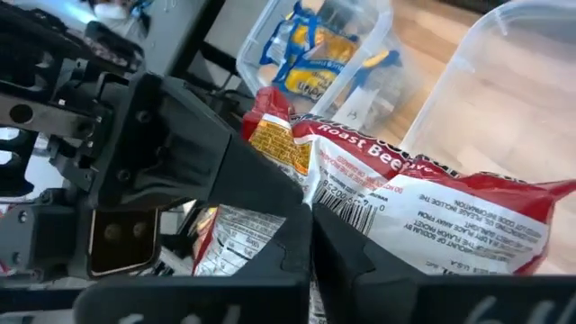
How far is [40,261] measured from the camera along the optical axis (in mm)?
140

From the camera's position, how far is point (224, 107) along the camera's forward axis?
1.816 ft

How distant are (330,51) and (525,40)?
0.228 meters

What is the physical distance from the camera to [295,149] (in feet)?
0.438

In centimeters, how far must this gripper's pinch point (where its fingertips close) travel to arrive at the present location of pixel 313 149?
3.3

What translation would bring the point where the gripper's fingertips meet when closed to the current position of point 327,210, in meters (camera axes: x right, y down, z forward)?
(0.003, -0.003, -0.011)

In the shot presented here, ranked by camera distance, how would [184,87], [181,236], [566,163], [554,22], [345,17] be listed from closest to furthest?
[184,87]
[566,163]
[554,22]
[345,17]
[181,236]

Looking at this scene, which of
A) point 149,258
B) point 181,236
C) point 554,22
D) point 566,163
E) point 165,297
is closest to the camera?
point 165,297

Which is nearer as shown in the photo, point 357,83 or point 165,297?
point 165,297

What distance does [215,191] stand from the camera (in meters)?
0.130

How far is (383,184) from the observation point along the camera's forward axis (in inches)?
4.71

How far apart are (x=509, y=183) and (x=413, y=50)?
39.0 centimetres

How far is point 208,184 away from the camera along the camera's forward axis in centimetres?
13.1

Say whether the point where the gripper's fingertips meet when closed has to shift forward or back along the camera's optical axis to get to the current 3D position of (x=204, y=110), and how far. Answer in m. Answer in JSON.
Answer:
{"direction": "forward", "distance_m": 0.021}

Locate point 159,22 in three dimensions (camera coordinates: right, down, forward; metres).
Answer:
(-0.458, -0.513, 1.048)

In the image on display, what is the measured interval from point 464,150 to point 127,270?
368 millimetres

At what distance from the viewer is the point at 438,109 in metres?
0.388

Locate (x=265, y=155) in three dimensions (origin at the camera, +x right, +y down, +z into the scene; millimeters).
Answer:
(-10, -4, 137)

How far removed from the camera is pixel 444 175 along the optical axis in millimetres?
115

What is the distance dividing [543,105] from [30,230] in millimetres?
439

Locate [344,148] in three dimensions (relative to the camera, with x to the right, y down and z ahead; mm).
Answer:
(25, -7, 128)

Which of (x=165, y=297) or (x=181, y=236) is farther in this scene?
(x=181, y=236)

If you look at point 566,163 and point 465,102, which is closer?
point 566,163

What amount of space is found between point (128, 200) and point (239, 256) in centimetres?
5.7

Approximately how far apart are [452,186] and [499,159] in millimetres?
274

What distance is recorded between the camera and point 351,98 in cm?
35.6

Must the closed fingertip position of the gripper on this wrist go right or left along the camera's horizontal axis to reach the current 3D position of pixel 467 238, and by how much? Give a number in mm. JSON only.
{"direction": "right", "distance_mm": 57}
